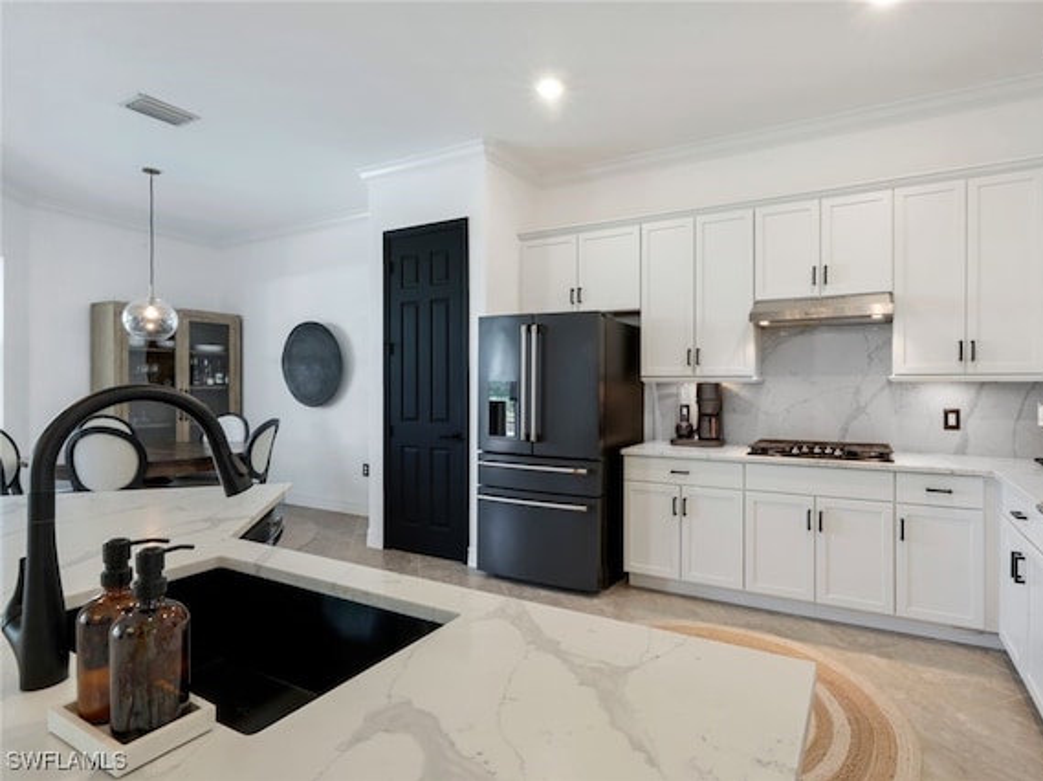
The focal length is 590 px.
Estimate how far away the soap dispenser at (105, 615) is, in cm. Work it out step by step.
Opposite edges: (140, 539), (80, 718)
Real size ≈ 20.3 cm
Apparent size = √((140 - 80)² + (718 - 539)²) = 189 px
Depth = focal length · real size / apparent size = 590 · 20.3 / 189 = 63.4 cm
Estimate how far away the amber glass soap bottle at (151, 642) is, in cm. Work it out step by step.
Opposite edges: (152, 545), (148, 733)
Real size ≈ 19.7 cm
Apparent size = √((152 - 148)² + (733 - 545)²) = 188 px
Depth = focal length · real size / apparent size = 590 · 19.7 / 188 = 61.8 cm
